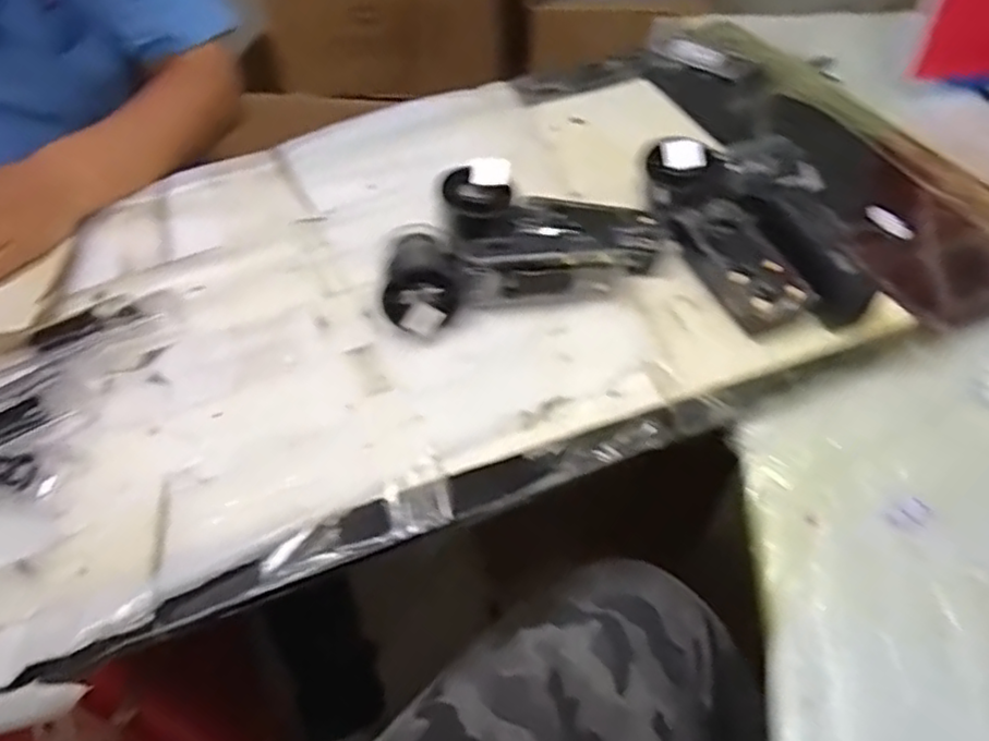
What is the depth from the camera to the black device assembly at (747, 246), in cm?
50.5
